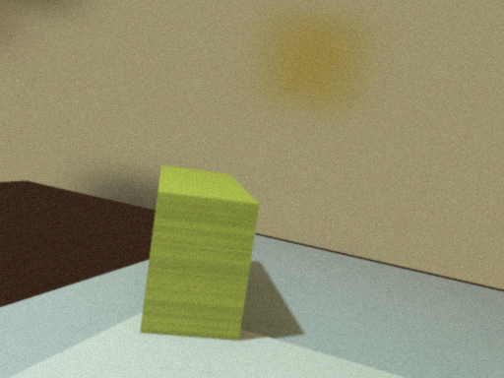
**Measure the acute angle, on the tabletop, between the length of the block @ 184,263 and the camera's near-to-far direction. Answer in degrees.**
10

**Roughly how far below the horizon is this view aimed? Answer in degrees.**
7

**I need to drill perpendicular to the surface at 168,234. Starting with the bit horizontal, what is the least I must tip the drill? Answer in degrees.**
0

